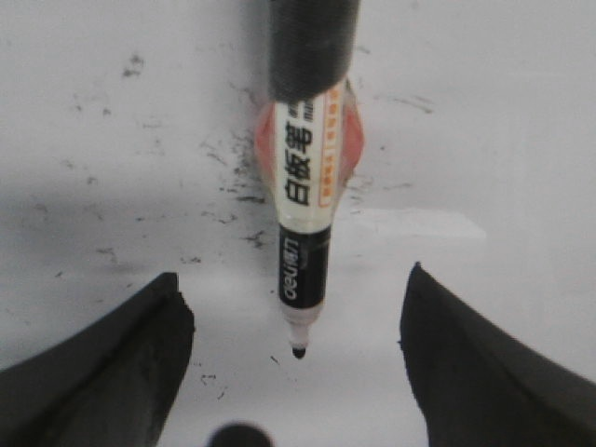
**Question:** Estimate the sideways and vertical offset of the board @ [484, 140] from the gripper's line of sight.
**Answer:** Right 53 millimetres and up 43 millimetres

